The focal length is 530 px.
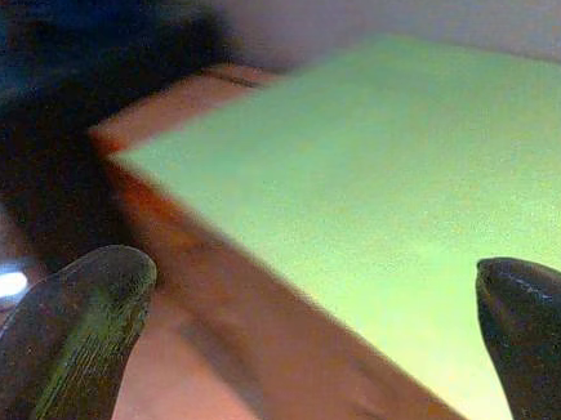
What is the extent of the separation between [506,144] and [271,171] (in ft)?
0.73

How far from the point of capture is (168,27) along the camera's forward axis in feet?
3.13

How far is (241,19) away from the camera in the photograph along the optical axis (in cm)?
96.3

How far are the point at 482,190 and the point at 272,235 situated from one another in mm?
184

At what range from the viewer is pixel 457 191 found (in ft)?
1.50

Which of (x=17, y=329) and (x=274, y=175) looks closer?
(x=17, y=329)

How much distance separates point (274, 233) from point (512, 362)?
1.170 feet

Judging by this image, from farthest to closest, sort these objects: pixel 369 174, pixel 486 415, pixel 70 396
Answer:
pixel 369 174 → pixel 486 415 → pixel 70 396

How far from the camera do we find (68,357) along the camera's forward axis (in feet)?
0.22

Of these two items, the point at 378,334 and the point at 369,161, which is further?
the point at 369,161

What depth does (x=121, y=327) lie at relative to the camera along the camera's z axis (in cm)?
8.8

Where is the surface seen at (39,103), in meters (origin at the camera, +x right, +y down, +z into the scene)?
(-0.388, -0.170, 0.837)

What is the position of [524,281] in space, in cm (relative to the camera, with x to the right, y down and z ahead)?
(4.0, 1.2, 8.7)

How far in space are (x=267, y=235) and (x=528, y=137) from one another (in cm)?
27.1

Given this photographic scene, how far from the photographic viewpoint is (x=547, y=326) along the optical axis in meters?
0.08

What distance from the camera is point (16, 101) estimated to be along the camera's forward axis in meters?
0.82

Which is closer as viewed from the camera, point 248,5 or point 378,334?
point 378,334

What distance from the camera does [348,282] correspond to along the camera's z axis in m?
0.39

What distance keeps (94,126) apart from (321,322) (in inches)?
26.31

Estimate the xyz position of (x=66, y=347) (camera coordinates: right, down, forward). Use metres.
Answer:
(-0.028, 0.018, 0.068)

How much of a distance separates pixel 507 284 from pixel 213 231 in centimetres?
38.0

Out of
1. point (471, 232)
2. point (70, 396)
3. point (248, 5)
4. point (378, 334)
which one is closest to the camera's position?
point (70, 396)

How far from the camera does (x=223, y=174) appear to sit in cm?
52.6
